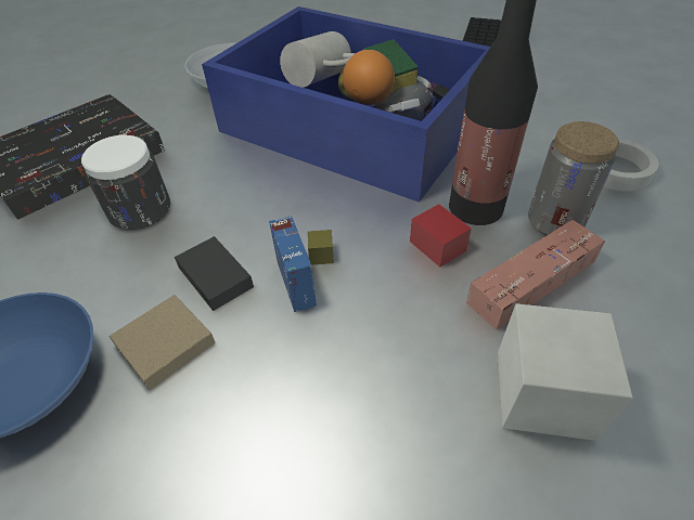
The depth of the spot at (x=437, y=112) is 64.1 centimetres.
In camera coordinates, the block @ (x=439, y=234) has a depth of 59.8 centimetres.
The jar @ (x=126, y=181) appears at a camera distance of 62.0 centimetres.
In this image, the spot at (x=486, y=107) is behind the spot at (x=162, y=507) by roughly 11.0 centimetres.
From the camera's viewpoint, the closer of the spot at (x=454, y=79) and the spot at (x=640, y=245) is the spot at (x=640, y=245).
